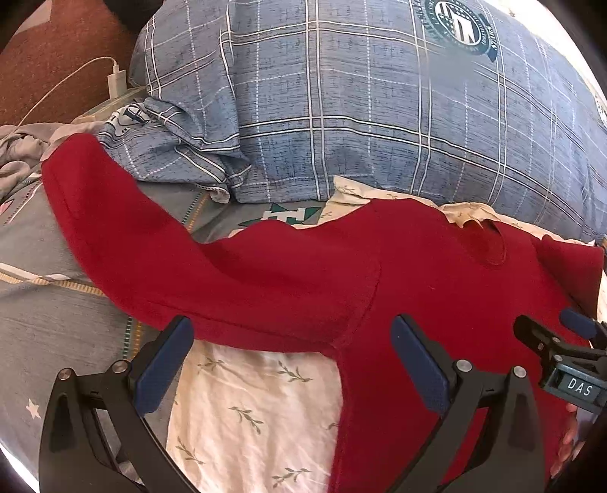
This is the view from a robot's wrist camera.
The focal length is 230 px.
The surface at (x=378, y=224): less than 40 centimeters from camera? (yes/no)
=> Yes
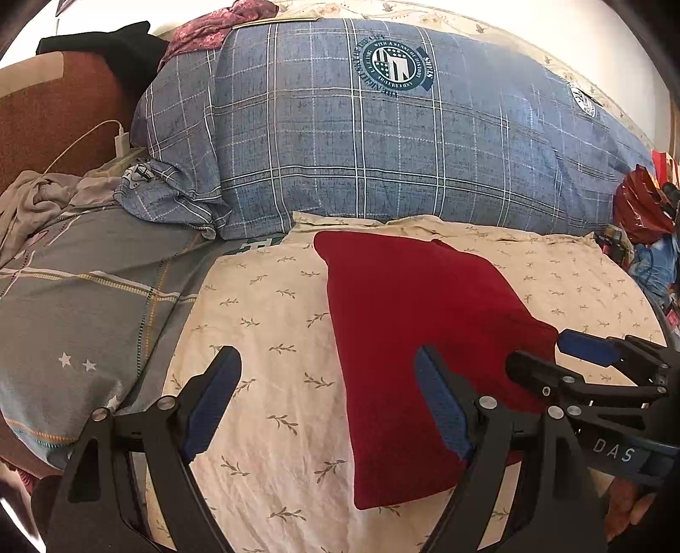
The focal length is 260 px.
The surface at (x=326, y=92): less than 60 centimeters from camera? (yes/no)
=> Yes
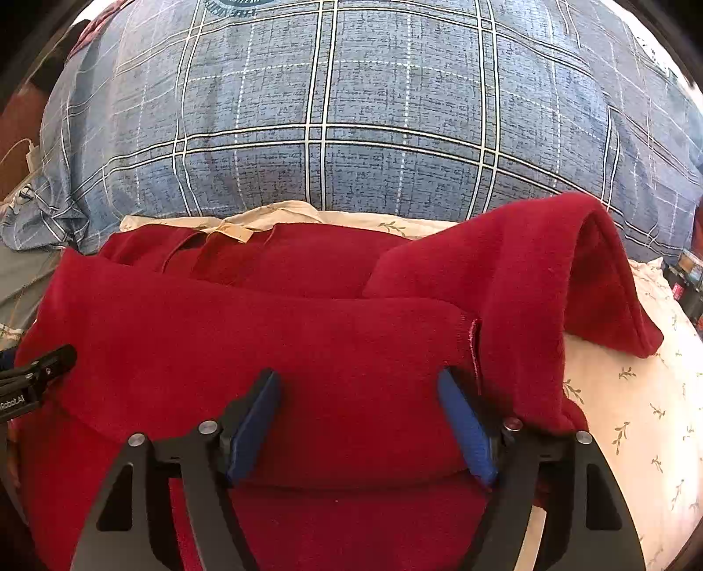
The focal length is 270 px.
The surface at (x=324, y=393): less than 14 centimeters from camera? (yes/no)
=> Yes
